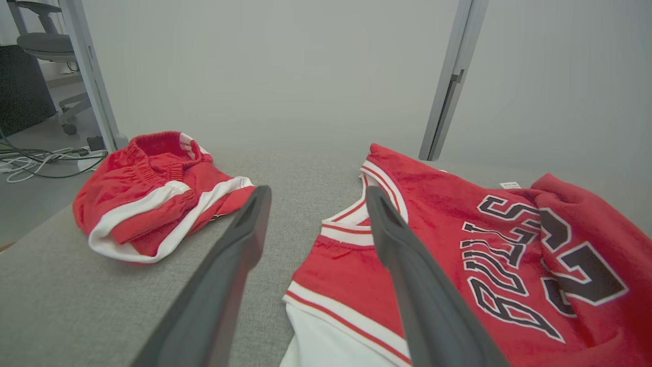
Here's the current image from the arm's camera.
Prompt: How much farther into the scene does the surface at column 464, row 42 lie than the surface at column 424, row 340? Answer in centimetres.
Response: 55.0

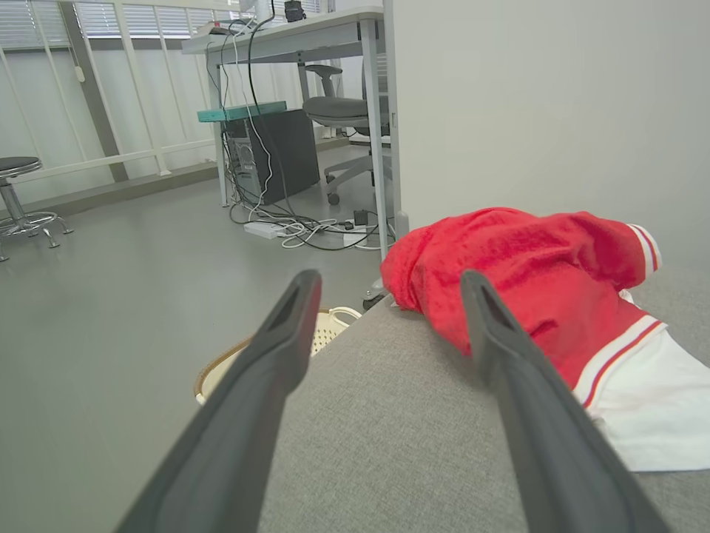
Prompt: How much farther into the scene does the surface at column 46, row 136 lie than the surface at column 648, row 183? Answer in centimetres.
Response: 167.3

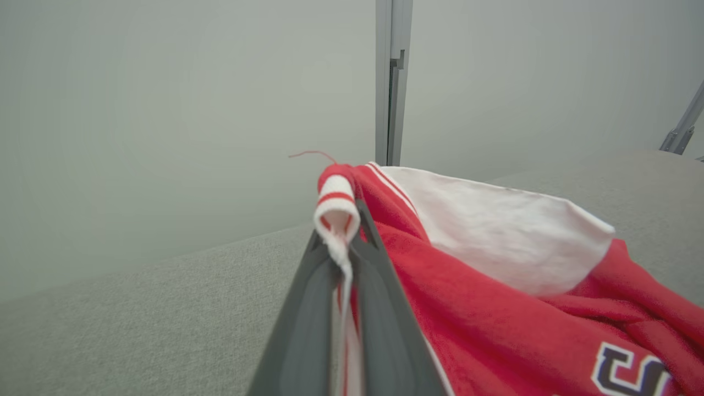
Prompt: How much farther into the scene does the surface at column 77, row 37 lie than the surface at column 113, row 356? Answer in centimetres.
Response: 15.6

